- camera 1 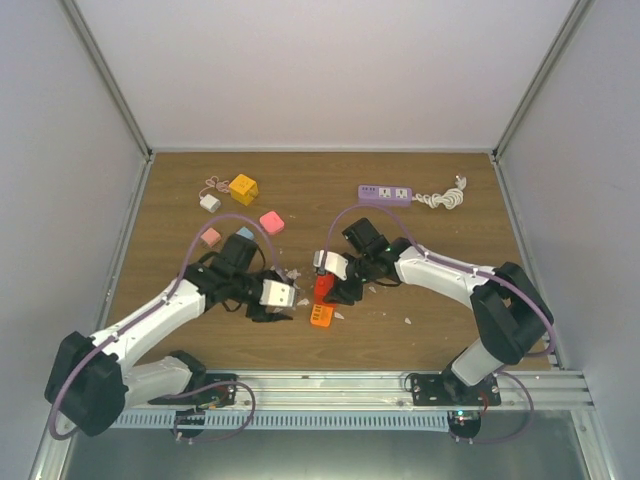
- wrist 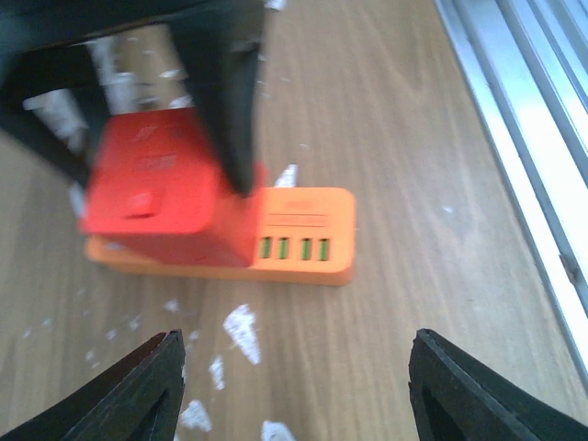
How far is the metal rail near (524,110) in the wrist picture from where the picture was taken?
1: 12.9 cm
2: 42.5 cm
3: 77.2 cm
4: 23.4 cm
4
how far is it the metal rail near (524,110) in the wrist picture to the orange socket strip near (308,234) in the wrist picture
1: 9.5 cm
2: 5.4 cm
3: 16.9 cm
3
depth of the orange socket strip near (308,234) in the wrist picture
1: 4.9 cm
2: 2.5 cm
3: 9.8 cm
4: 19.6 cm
4
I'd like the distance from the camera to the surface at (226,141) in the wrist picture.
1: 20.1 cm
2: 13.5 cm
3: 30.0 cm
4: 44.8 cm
2
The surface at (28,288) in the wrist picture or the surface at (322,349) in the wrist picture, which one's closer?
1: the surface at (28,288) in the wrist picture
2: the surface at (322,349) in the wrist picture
2
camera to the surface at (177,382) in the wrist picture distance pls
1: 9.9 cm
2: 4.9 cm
1
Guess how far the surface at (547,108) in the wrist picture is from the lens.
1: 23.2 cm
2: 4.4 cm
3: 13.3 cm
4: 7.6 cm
1
